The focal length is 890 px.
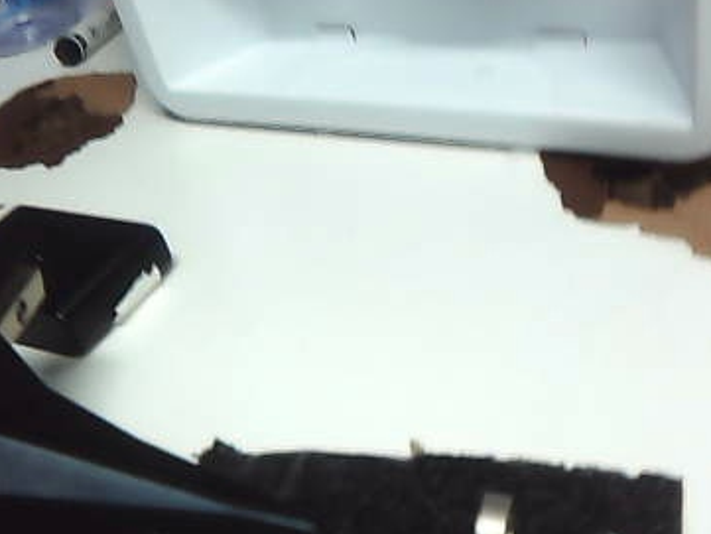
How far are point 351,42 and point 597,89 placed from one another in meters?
0.121

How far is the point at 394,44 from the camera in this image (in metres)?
0.382

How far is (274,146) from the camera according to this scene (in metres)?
0.375

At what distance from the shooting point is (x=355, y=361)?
25.9 cm

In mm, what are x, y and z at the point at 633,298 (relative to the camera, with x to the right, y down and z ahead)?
(79, 9, 255)

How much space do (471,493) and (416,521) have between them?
12 mm

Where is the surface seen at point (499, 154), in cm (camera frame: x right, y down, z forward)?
(5.3, -4.1, 33.2)

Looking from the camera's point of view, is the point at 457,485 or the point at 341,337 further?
the point at 341,337

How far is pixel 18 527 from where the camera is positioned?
14.7 cm

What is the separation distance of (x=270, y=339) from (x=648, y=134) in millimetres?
140

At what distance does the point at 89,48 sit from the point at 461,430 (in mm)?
364

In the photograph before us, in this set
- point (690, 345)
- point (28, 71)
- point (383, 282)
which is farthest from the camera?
point (28, 71)

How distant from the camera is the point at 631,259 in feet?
0.882

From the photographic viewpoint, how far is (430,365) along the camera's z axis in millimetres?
251

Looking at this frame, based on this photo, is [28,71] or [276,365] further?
[28,71]

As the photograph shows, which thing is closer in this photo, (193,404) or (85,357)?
(193,404)

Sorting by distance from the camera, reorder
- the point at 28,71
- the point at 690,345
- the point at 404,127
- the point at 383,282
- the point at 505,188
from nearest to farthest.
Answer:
the point at 690,345 → the point at 383,282 → the point at 505,188 → the point at 404,127 → the point at 28,71

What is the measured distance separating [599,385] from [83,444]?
132 mm

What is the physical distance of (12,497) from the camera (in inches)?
6.01

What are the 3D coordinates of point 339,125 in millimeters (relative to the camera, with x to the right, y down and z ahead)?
(-6, -57, 365)

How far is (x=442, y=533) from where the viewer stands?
0.541 ft

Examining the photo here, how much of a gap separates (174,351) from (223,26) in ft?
0.600

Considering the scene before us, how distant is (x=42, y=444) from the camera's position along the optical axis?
0.536 feet
